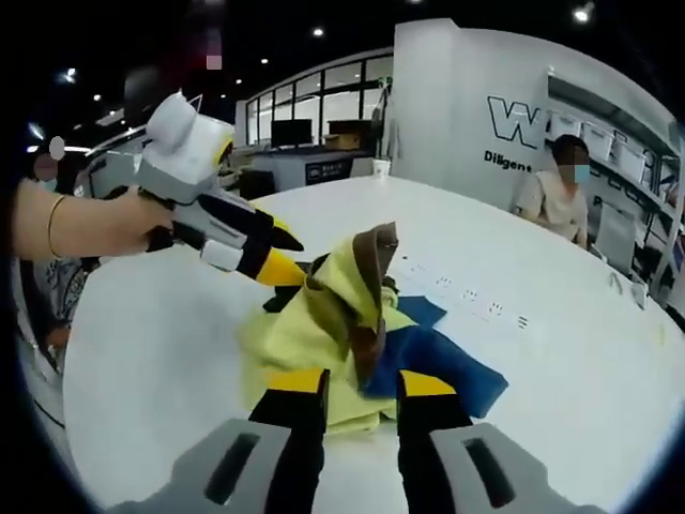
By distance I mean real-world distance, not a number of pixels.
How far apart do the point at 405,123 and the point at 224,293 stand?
2564 mm

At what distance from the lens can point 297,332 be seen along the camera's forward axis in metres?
0.17

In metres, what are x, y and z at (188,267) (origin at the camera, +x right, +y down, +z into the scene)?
(-0.287, -0.001, 0.318)

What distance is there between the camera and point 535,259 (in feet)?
1.23

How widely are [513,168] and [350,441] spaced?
2.51m

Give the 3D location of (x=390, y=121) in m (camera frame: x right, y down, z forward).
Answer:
(0.389, -1.563, 2.039)

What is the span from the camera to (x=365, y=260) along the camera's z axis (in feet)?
0.50

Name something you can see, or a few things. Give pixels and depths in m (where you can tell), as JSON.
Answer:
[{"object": "garment", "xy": [331, 321], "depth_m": 0.177}, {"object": "seated person", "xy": [550, 198]}]

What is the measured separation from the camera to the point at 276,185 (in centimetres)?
235.3

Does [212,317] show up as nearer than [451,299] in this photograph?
Yes

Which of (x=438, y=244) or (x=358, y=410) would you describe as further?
(x=438, y=244)

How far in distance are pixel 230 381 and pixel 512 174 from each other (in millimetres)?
2535

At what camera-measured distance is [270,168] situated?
2.31 metres

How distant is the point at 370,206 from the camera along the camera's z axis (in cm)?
57.3

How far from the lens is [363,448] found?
0.13m

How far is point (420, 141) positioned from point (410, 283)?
7.827 feet

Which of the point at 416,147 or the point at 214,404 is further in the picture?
the point at 416,147

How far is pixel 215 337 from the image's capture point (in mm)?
207
